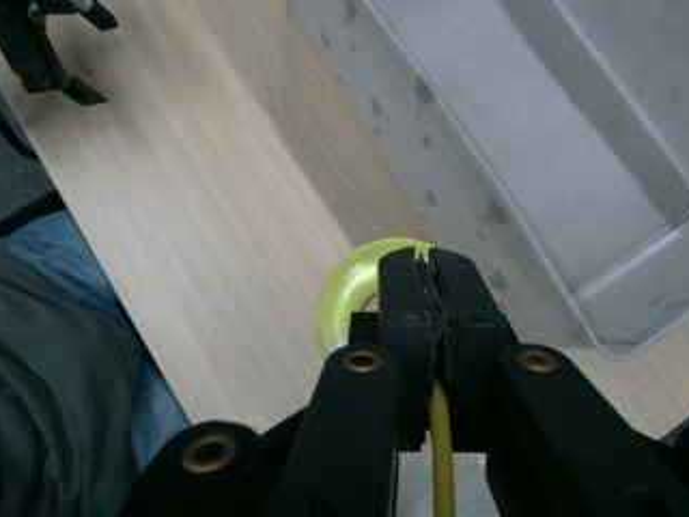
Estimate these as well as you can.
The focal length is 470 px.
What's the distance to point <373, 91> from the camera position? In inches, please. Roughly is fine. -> 16 inches.
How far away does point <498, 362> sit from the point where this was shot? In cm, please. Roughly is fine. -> 7 centimetres.
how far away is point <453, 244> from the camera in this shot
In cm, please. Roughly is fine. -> 42 centimetres.
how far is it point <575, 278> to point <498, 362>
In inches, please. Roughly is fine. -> 18 inches.
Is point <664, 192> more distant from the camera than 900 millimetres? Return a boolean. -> False
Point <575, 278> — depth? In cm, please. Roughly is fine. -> 47 centimetres.
